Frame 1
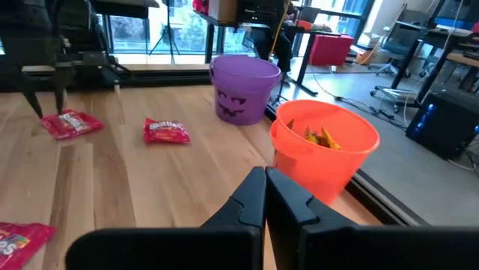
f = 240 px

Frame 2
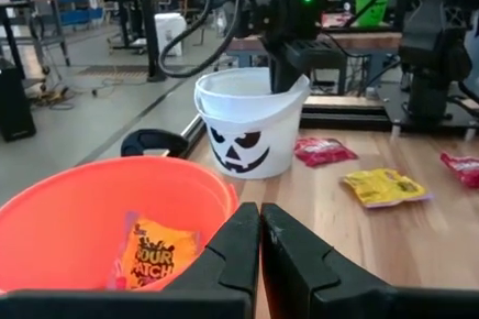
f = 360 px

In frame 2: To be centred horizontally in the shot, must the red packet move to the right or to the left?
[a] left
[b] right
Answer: [a]
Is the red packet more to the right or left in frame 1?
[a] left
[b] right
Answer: [a]
